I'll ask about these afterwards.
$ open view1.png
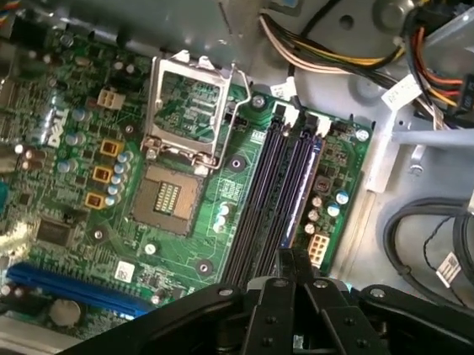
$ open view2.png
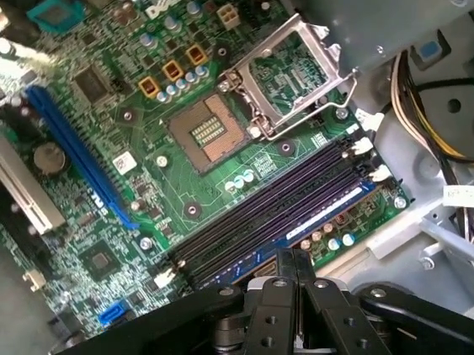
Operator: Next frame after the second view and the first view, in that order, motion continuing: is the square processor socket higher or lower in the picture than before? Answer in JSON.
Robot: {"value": "lower"}
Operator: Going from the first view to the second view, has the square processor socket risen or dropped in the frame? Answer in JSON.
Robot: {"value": "risen"}
